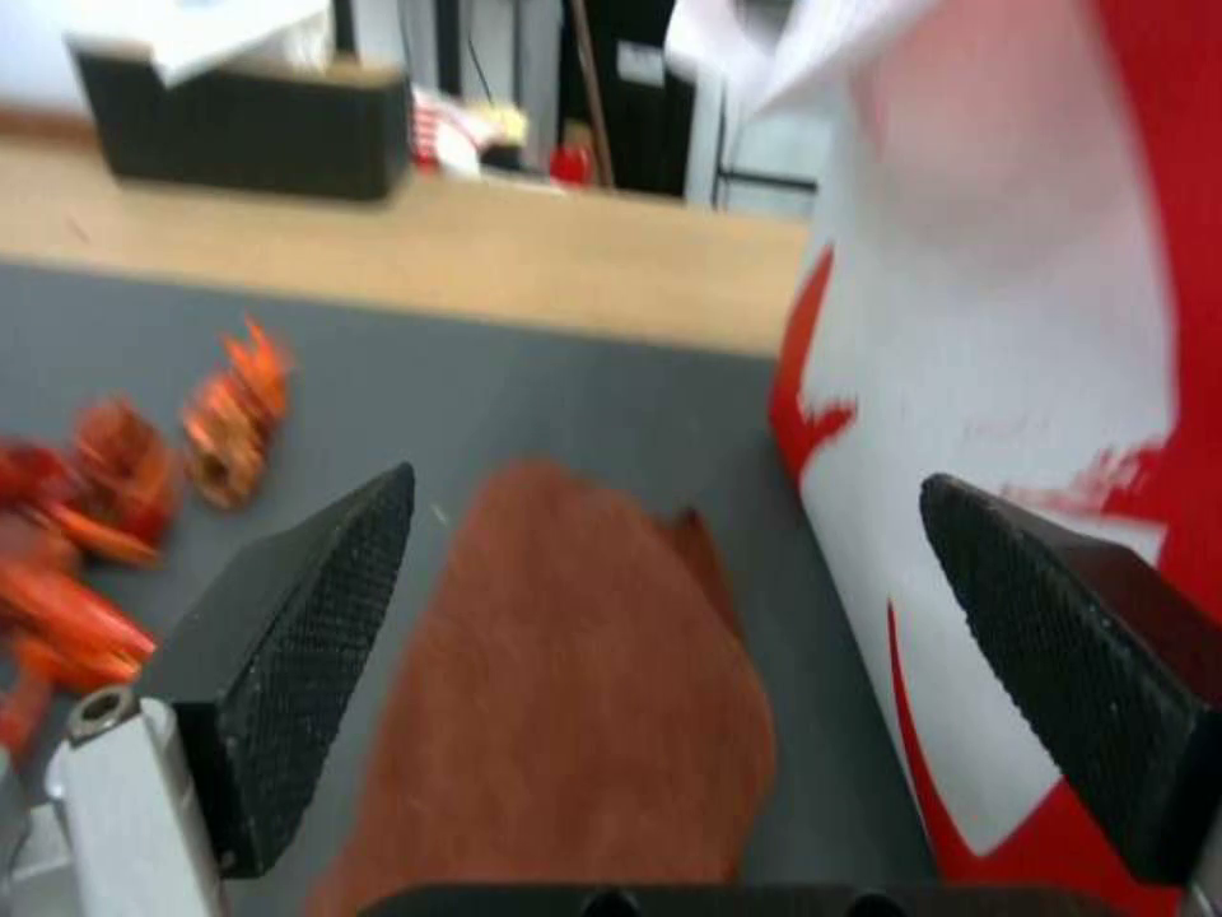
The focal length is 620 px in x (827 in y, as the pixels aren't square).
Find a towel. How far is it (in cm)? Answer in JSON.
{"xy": [573, 689], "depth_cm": 19.3}
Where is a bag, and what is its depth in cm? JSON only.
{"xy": [1007, 333], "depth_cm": 14.5}
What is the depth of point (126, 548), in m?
0.238
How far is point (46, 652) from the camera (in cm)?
19.3
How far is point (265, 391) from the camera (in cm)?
31.0
